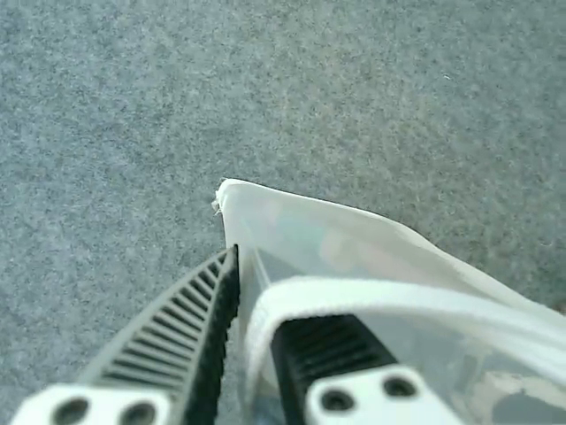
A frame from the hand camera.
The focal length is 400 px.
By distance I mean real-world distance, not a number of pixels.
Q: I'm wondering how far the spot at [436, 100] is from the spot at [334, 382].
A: 10.8 in
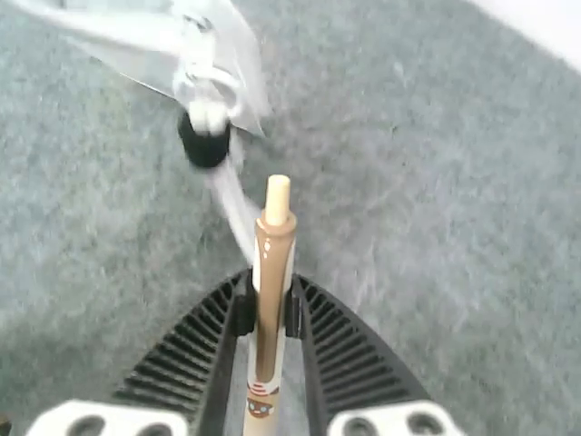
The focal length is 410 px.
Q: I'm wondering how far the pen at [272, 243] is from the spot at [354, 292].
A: 7.1 in
